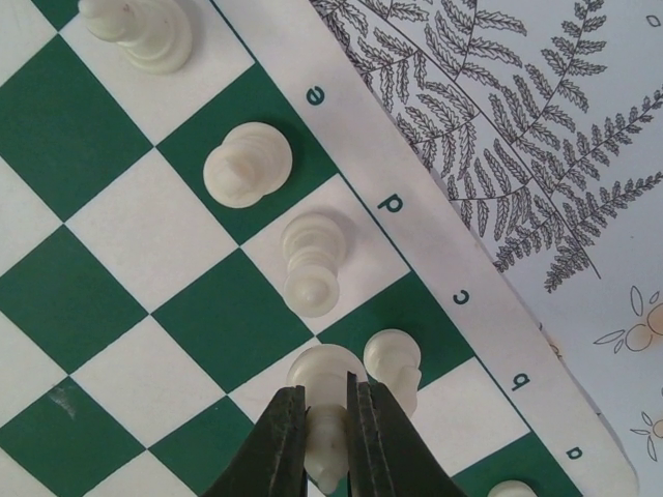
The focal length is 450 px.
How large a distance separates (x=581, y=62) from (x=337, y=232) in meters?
0.081

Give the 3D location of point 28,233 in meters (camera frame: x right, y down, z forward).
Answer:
(-0.090, -0.004, 0.130)

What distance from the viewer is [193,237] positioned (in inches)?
5.18

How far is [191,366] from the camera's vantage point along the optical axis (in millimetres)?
144

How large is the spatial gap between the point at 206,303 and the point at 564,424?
12.7cm

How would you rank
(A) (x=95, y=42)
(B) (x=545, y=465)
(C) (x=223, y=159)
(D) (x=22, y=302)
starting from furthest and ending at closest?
(B) (x=545, y=465)
(D) (x=22, y=302)
(A) (x=95, y=42)
(C) (x=223, y=159)

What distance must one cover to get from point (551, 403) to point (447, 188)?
8.3cm

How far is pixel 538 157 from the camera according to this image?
128 mm

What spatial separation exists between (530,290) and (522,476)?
7.2 cm

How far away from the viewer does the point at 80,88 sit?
4.69 inches

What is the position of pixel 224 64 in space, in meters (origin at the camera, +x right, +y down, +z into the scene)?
(-0.029, -0.049, 0.118)

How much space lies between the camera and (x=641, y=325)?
144 mm

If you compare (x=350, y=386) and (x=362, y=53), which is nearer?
(x=350, y=386)

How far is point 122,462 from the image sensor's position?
15.4cm

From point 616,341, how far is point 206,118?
0.146 meters

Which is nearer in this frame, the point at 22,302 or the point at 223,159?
the point at 223,159

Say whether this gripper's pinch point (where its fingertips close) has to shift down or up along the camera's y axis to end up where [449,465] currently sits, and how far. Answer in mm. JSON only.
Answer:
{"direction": "down", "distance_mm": 42}

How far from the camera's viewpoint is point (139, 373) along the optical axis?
144mm

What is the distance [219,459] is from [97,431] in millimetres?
43

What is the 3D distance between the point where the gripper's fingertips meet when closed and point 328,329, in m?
0.047

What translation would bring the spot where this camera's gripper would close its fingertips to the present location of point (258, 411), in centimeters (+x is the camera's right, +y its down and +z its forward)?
(-2.5, 2.0, 5.4)

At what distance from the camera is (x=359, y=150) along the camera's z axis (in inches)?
4.93

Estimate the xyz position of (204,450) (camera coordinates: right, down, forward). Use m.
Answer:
(-0.044, 0.071, 0.153)

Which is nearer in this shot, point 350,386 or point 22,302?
point 350,386

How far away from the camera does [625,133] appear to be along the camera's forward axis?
0.127 meters

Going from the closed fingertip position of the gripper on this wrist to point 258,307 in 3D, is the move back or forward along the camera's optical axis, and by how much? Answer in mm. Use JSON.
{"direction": "forward", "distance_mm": 43}

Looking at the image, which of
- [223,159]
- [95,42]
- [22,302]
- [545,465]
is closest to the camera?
[223,159]
